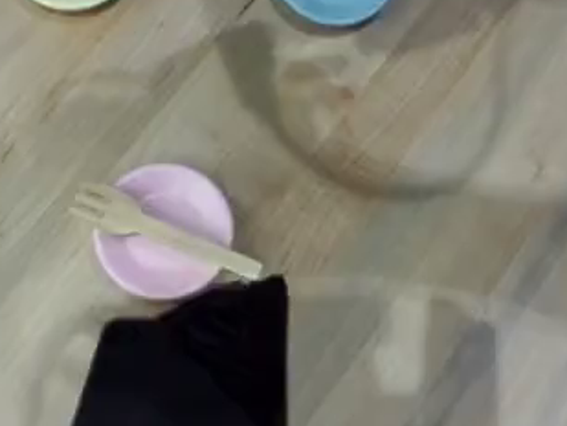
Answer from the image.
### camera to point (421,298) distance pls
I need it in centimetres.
39.7 centimetres.

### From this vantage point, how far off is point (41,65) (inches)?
16.2 inches.

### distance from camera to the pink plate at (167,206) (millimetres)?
393 millimetres.

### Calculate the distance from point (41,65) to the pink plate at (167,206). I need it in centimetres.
11.8 centimetres.

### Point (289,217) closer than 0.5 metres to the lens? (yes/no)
Yes.

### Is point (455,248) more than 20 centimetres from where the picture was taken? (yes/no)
Yes.

